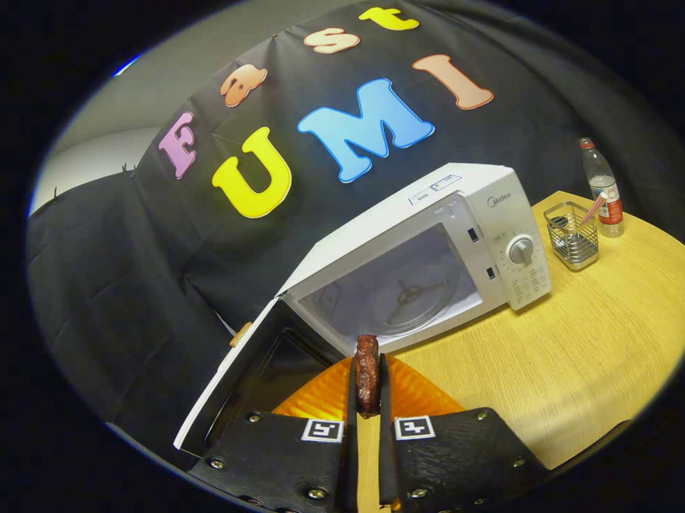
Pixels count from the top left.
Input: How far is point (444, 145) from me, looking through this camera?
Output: Around 580 mm.
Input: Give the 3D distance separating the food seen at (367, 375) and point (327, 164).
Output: The distance is about 703 mm.
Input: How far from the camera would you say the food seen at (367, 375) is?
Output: About 99 mm.
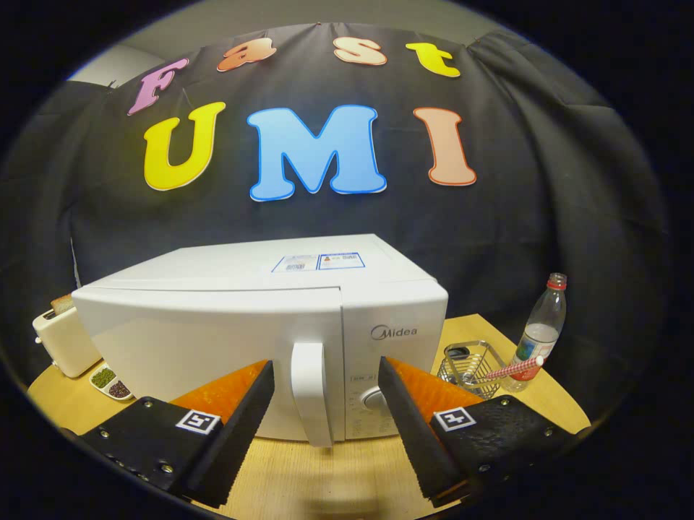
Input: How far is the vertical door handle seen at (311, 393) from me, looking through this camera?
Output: Around 126 mm.
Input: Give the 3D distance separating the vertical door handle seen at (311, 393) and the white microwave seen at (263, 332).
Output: The distance is about 56 mm.
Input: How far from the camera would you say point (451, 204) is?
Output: About 586 mm.
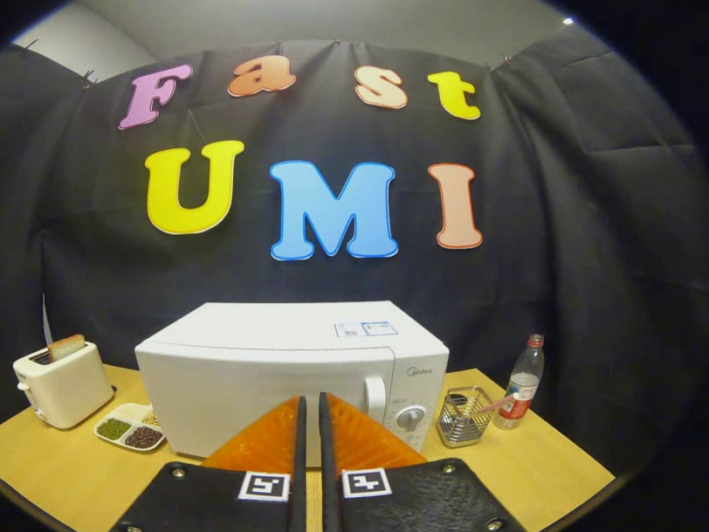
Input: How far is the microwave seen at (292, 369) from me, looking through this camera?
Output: Around 293 mm.
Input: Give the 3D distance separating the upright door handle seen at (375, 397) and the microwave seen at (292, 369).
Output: The distance is about 102 mm.
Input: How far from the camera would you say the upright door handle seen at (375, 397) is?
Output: About 289 mm.
